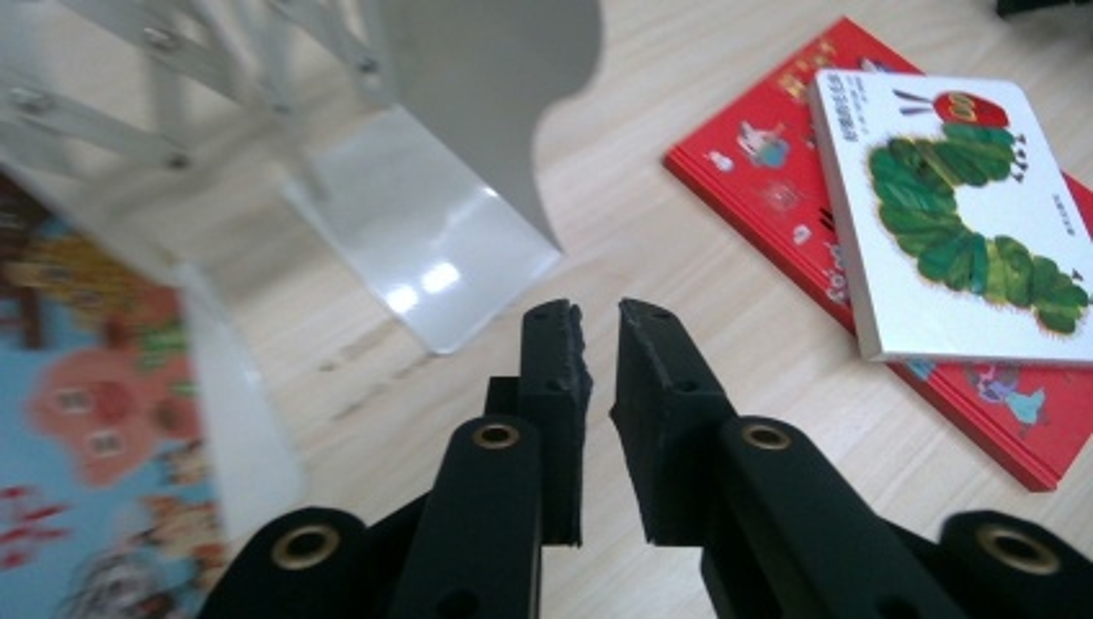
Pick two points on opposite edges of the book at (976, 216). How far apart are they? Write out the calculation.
Actual size ~ 13.1 cm
Endpoints: (836, 216), (1081, 216)
Apparent size = 1081 - 836 = 245 px
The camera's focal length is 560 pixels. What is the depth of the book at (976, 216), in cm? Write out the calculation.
Depth = focal length * actual size / apparent size = 560 * 13.1 / 245 = 29.9 cm
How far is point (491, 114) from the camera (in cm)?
25.5
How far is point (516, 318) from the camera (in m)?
0.281
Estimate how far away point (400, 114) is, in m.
0.323
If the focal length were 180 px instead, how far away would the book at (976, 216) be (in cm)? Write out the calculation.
Depth = focal length * actual size / apparent size = 180 * 13.1 / 245 = 9.6 cm
